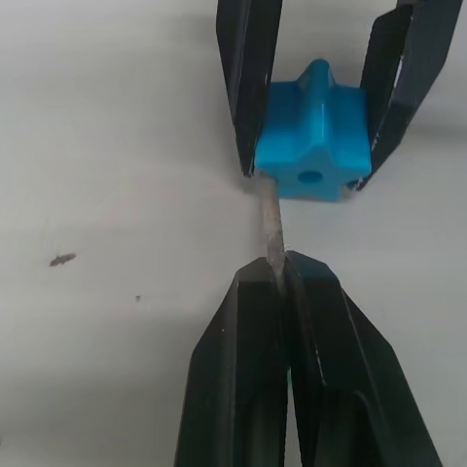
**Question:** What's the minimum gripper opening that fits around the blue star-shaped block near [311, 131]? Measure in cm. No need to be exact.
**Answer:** 3 centimetres

